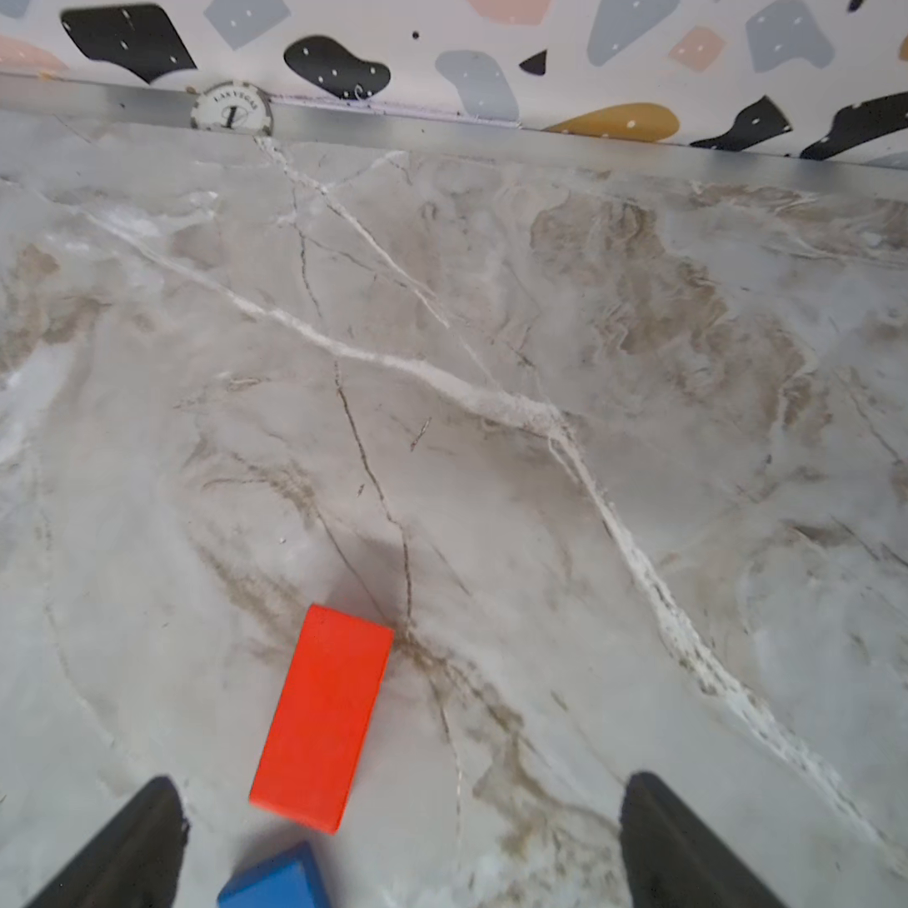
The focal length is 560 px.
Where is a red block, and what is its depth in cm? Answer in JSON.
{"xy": [341, 654], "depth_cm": 18.3}
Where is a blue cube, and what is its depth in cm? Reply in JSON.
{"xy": [274, 904], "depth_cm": 18.1}
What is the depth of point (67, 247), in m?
0.247
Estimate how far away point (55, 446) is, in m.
0.229
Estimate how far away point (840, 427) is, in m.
0.225
